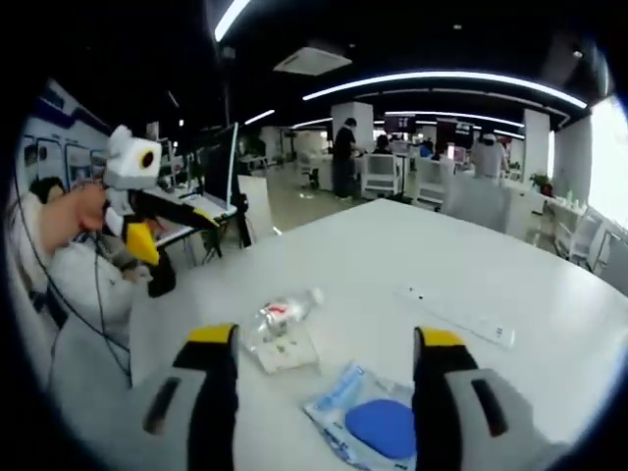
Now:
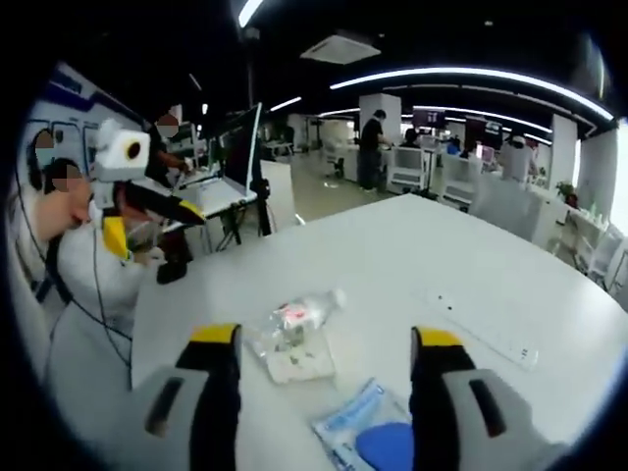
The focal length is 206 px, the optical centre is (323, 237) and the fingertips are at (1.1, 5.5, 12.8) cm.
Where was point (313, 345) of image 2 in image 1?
[296, 335]
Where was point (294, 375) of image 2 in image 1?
[282, 363]
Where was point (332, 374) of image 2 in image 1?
[315, 360]
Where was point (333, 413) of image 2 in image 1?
[320, 395]
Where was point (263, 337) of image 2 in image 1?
[252, 333]
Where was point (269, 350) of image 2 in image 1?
[258, 344]
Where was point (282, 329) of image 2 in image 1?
[267, 324]
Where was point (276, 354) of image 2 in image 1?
[264, 345]
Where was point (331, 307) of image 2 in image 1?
[310, 305]
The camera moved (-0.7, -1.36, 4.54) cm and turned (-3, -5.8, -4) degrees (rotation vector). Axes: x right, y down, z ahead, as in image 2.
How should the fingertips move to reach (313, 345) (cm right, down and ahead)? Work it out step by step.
In image 1: (296, 335)
Lens distortion: too large to triangulate
Estimated depth ≈ 22.8 cm
Right of the camera ≈ -1.2 cm
Down from the camera ≈ 13.2 cm
Offset = (right, down, depth) - fingertips = (-1.2, 13.2, 22.8) - (1.1, 5.5, 12.8) = (-2.3, 7.7, 10.0) cm
Between the fingers? no
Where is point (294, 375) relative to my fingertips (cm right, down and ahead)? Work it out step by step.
In image 1: (282, 363)
Lens distortion: too large to triangulate
Estimated depth ≈ 21.2 cm
Right of the camera ≈ -3.5 cm
Down from the camera ≈ 17.0 cm
Offset = (right, down, depth) - fingertips = (-3.5, 17.0, 21.2) - (1.1, 5.5, 12.8) = (-4.6, 11.5, 8.4) cm
Between the fingers? no
